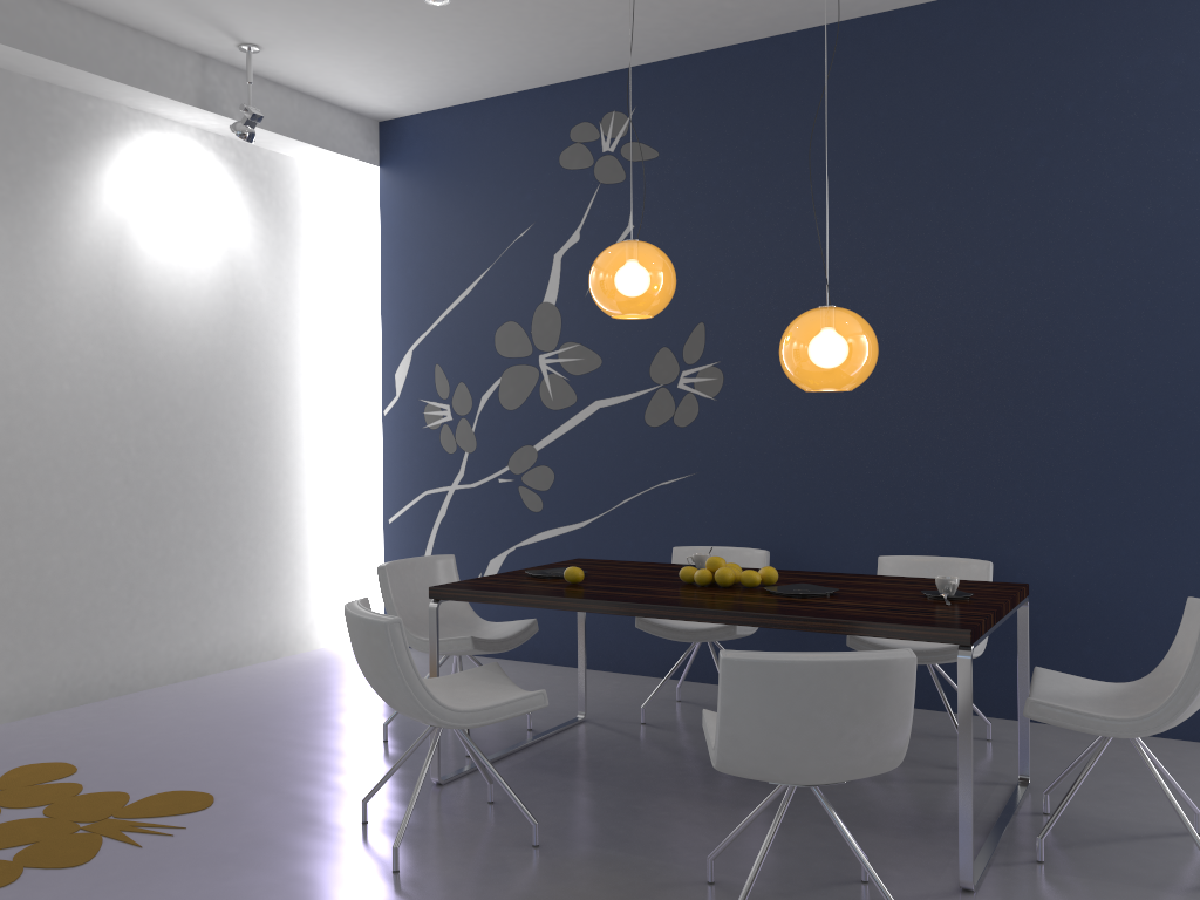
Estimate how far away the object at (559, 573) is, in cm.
440.2
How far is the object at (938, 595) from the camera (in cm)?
368.1
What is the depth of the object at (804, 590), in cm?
382.2
